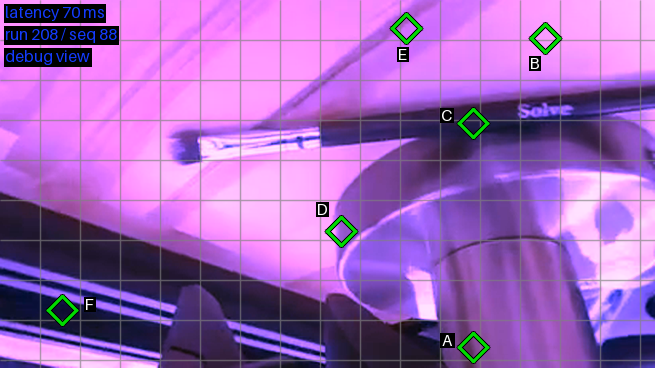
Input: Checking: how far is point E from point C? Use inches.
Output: 1.3 in.
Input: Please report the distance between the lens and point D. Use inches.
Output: 6.2 in.
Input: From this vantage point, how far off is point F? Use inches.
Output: 7.2 in.
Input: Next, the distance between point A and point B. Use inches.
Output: 3.1 in.
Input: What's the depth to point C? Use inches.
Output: 5.0 in.
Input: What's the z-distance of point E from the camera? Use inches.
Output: 4.2 in.
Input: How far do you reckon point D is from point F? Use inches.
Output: 4.4 in.
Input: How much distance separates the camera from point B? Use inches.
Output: 4.3 in.
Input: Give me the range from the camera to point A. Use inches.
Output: 5.5 in.
